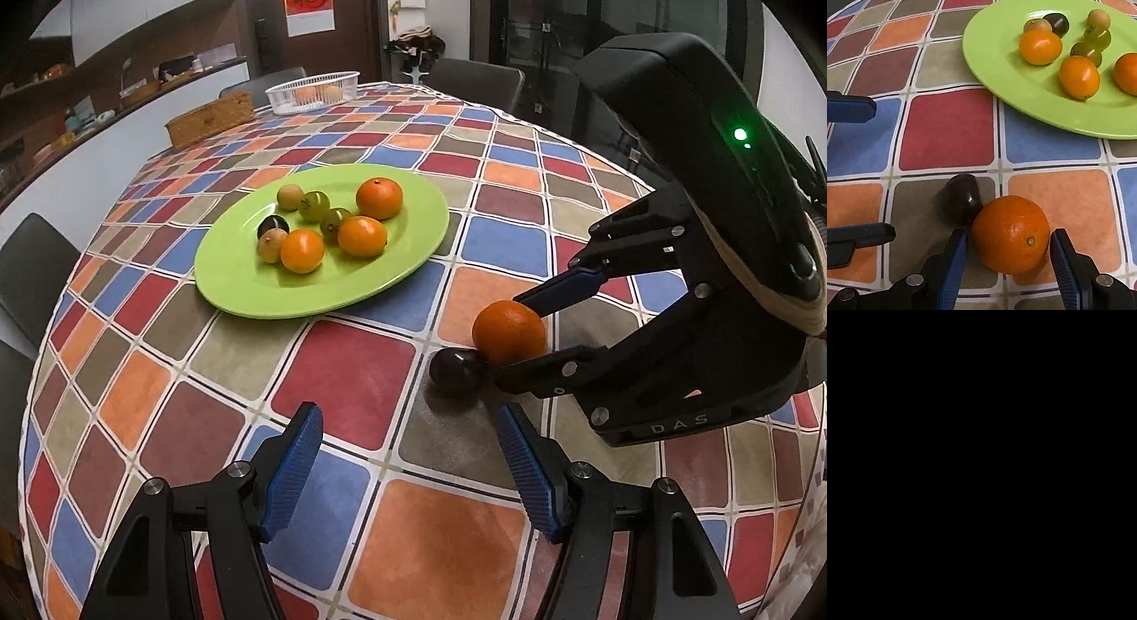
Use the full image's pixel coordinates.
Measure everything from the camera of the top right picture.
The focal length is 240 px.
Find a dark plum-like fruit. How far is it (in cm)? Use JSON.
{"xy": [962, 197], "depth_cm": 12.4}
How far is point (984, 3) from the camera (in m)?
0.26
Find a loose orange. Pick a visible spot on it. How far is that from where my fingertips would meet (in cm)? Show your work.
Where the fingertips would meet: at (1011, 236), depth ≈ 12.9 cm
Loose orange: at (1010, 234), depth ≈ 10.5 cm
Ahead = object depth − fingertip depth = 10.5 − 12.9 = -2.4 cm
Right of the fingertips ≈ 0.0 cm
Down from the fingertips ≈ -0.8 cm
Straight-line distance = √(ahead² + right² + down²) = √((-2.4)² + 0.0² + (-0.8)²) = 2.5 cm
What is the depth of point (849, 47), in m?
0.22
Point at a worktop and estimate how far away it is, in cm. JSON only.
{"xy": [947, 132], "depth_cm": 16.6}
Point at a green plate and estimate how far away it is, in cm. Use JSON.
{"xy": [1005, 84], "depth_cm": 16.4}
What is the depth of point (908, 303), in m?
0.06
